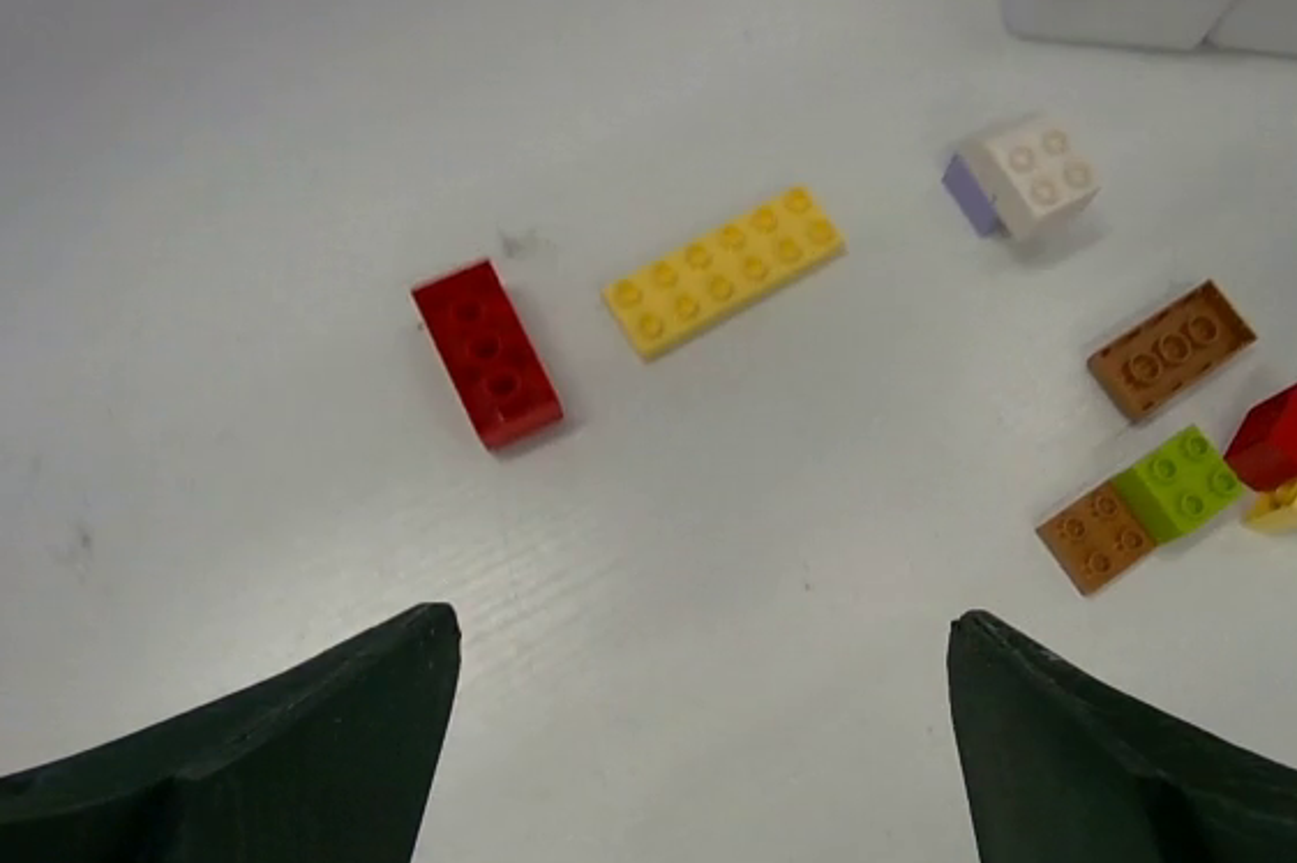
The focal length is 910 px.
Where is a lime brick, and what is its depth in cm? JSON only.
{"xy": [1182, 485], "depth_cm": 32.6}
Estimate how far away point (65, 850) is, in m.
0.063
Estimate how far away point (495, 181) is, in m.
0.366
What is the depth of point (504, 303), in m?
0.332
